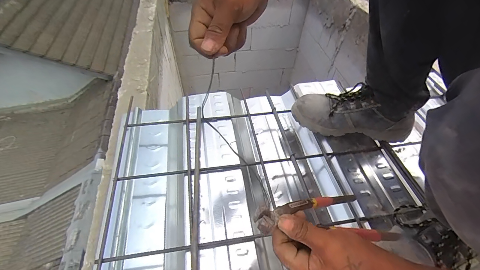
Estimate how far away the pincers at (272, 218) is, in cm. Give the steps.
Opposite edges: (257, 227), (401, 235)
Actual size ~ 18.5 cm
Size in the image = sqrt((401 - 257)**2 + (235 - 227)**2) = 144 px
Focal length ~ 230 px
Depth = focal length * actual size / size in the image = 230 * 18.5 / 144 = 29.5 cm
